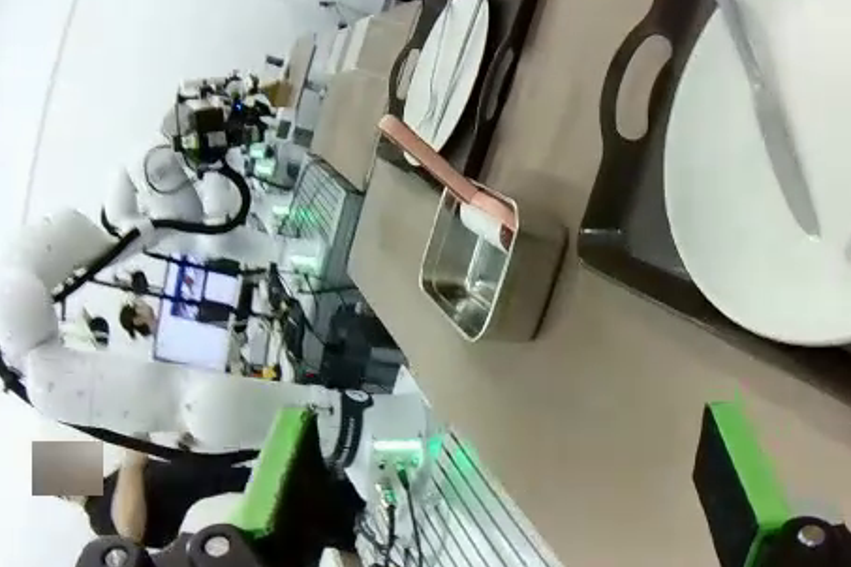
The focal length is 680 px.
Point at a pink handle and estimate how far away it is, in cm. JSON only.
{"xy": [397, 132], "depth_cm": 56.3}
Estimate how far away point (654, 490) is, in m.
0.422
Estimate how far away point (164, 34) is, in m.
3.824
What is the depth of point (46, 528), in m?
2.912
